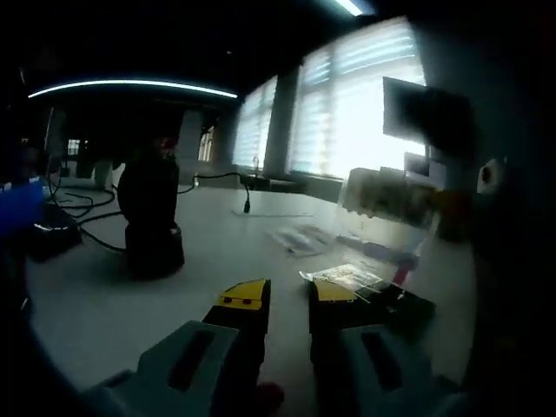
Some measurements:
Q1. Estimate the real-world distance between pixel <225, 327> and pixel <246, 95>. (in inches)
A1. Approximately 168.4 in.

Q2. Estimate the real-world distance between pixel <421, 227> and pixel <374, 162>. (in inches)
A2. Approximately 57.5 in.

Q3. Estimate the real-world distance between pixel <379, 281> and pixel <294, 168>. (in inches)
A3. Approximately 89.6 in.

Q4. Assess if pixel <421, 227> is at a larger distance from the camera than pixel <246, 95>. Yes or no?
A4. No.

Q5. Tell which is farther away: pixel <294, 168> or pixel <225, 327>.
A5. Pixel <294, 168>.

